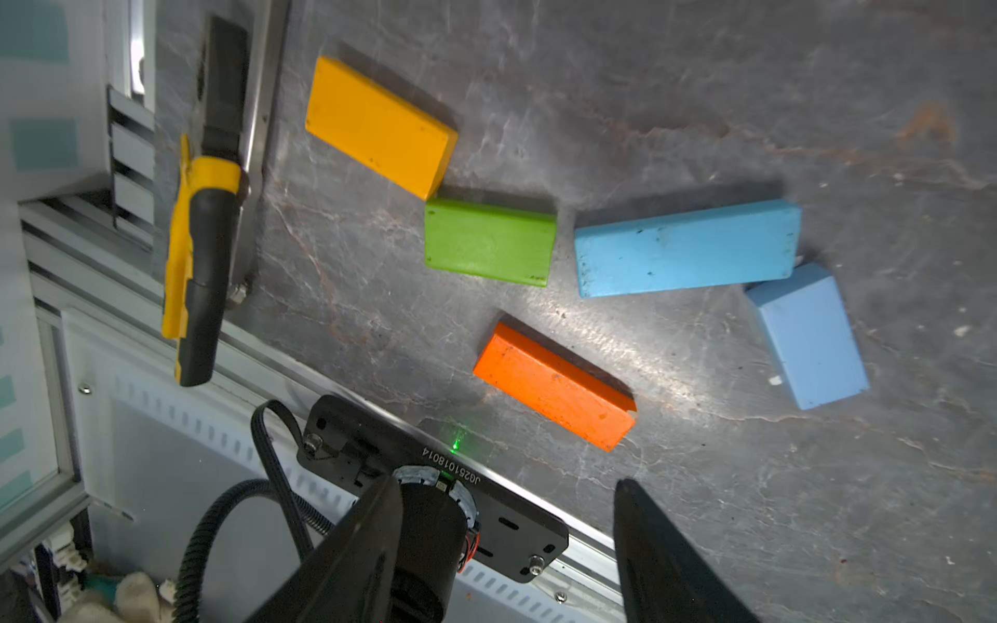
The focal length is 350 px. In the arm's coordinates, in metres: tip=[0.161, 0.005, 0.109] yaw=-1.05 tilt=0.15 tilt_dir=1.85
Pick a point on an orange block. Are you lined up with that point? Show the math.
Orange block: at (548, 383)
Going straight down, the gripper lands at: (529, 315)
Offset right in the image ≈ 0.013 m
Offset up in the image ≈ -0.030 m
Image right, in the arm's axes = (cos(yaw), sin(yaw)) = (cos(-1.05), sin(-1.05)) = (0.498, -0.867)
Image up, in the arm's axes = (-sin(yaw), cos(yaw)) = (0.867, 0.498)
Move = offset right * image right + offset up * image up = 0.013 * (0.498, -0.867) + (-0.030) * (0.867, 0.498) = (-0.020, -0.026) m
New position = tip + move = (0.161, 0.005) + (-0.020, -0.026) = (0.141, -0.021) m
Distance to move = sqrt((-0.020)^2 + (-0.026)^2) = 0.033 m
Lined up (within 0.02 m)? 0.033 >= 0.02, so no
